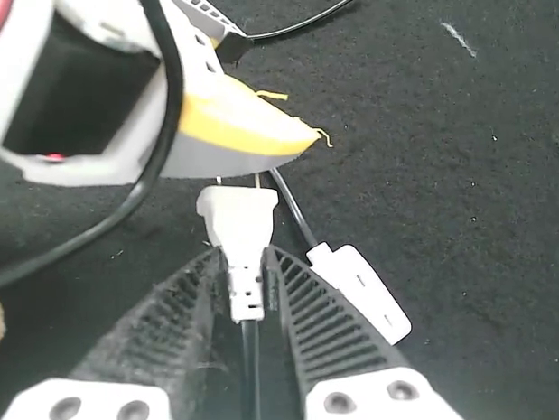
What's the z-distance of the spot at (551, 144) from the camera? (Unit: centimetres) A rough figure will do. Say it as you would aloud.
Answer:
twenty-seven centimetres
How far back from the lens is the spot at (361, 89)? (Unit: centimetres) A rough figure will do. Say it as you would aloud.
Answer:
twenty-five centimetres
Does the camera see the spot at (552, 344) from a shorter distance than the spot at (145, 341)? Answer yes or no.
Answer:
no
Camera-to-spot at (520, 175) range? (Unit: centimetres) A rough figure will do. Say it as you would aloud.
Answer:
twenty-five centimetres
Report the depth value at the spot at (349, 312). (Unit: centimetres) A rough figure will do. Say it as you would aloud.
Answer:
ten centimetres
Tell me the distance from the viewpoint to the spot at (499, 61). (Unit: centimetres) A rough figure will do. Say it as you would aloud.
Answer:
twenty-nine centimetres
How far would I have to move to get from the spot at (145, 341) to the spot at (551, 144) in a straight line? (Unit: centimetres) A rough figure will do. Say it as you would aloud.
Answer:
twenty-eight centimetres
